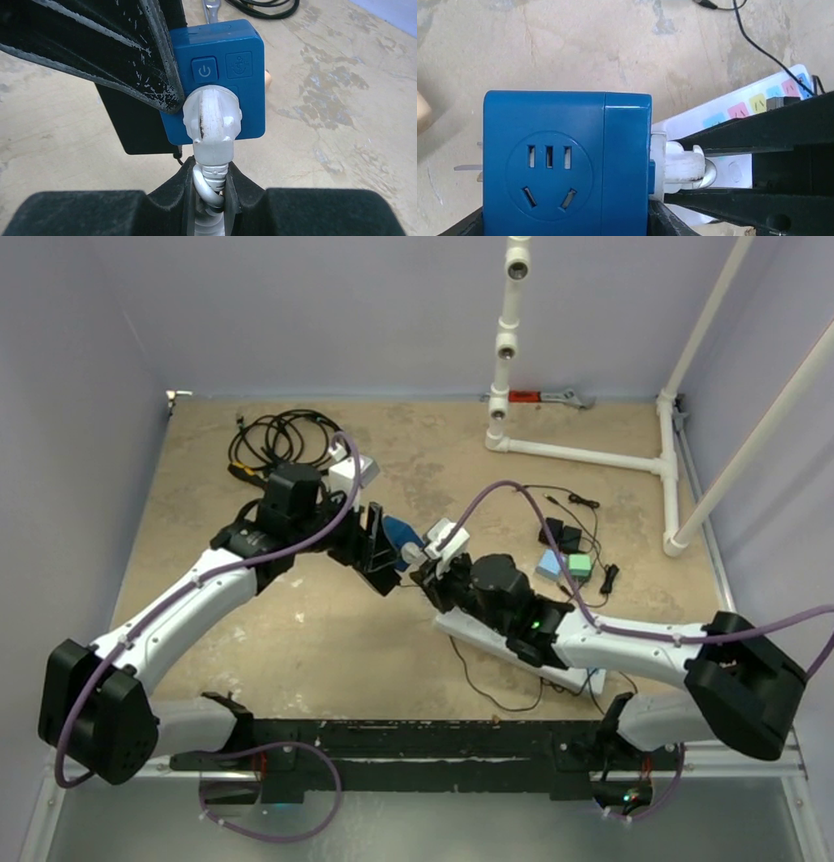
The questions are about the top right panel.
(1) How far from the camera would you say the surface at (x=542, y=195) is, in centimeters? Answer in JSON.
Solution: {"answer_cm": 11.7}
(2) For the surface at (x=793, y=107) and the surface at (x=483, y=210), how much farther from the camera is the first, in centimeters? Answer in JSON.
Solution: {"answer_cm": 3.8}
(3) Okay, the blue cube socket at (x=566, y=177) versus the surface at (x=720, y=184): which one's closer to the camera? Answer in JSON.
Solution: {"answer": "blue cube socket at (x=566, y=177)"}
(4) What depth does the camera see the surface at (x=743, y=223) at, in centimeters? Answer in JSON.
Solution: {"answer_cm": 16.8}
(5) quick check: the surface at (x=729, y=193) or the surface at (x=753, y=25) closer to cam? Answer in JSON.
Solution: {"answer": "surface at (x=729, y=193)"}
